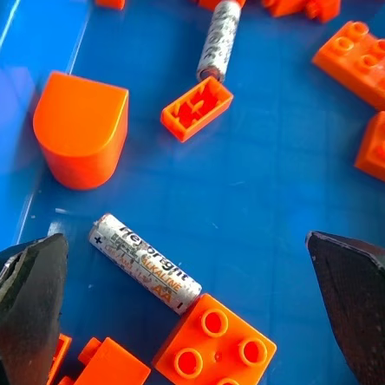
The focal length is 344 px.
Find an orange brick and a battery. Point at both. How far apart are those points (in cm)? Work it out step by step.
Orange brick: at (216, 353), depth ≈ 11.1 cm
Battery: at (144, 262), depth ≈ 12.5 cm
Offset in the image plane ≈ 3.6 cm
Depth offset = 12.5 - 11.1 = 1.4 cm
Total distance = √(offset in the image plane² + depth offset²) = √(3.6² + 1.4²) = 3.9 cm
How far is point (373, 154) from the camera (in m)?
0.152
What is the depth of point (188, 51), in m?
0.173
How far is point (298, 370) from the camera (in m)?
0.128
